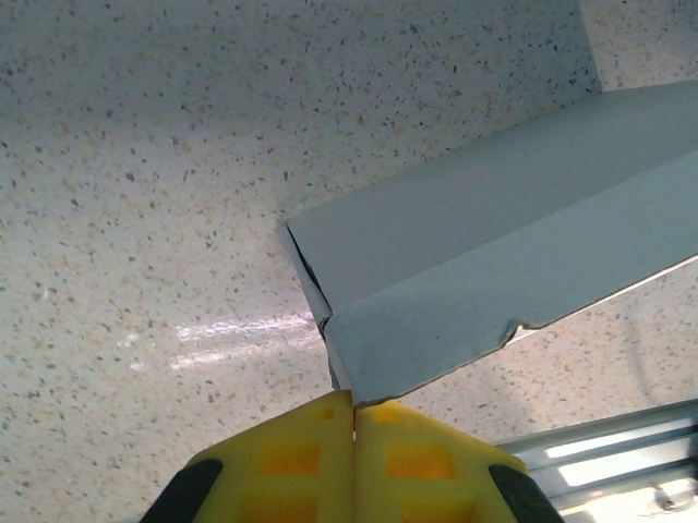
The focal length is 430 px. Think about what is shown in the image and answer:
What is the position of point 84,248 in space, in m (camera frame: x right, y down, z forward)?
(-0.127, -0.006, 0.202)

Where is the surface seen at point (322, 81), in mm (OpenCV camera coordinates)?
(-13, -88, 207)

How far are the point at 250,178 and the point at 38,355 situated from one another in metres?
0.138

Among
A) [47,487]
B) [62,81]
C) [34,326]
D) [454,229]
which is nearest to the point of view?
[454,229]

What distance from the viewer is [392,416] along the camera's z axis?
0.254 ft

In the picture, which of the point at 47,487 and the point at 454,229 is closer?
the point at 454,229

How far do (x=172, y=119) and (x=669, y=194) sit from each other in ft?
0.632

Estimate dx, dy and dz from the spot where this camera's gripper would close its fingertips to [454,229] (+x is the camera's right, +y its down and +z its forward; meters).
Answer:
(0.028, -0.043, 0.023)

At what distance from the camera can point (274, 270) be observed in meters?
0.225

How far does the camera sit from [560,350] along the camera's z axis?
0.280m

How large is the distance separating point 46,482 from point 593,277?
280 mm

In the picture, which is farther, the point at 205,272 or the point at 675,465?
the point at 675,465

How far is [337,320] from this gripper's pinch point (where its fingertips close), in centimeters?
2.1

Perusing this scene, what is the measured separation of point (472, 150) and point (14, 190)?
215 millimetres

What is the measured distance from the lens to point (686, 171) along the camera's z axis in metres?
0.105

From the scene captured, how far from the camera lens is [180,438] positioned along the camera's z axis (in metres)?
0.237

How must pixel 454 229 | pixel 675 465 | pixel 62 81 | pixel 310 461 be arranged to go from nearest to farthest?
pixel 310 461, pixel 454 229, pixel 62 81, pixel 675 465

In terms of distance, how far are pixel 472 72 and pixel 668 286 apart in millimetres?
202

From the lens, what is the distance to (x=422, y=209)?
0.143m

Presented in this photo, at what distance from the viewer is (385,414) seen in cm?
7.9

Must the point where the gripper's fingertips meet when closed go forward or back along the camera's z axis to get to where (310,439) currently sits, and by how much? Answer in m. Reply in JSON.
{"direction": "back", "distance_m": 0.023}

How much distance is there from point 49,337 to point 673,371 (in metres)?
0.401

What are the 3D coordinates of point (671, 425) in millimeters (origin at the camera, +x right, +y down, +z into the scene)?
(246, 125, 320)

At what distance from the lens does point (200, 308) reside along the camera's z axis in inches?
8.72

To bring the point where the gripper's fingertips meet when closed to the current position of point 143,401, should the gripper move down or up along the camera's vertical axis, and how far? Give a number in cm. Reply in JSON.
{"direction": "down", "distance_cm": 4.1}

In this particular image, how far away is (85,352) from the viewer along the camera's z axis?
0.214 m

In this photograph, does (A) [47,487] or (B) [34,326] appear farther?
(A) [47,487]
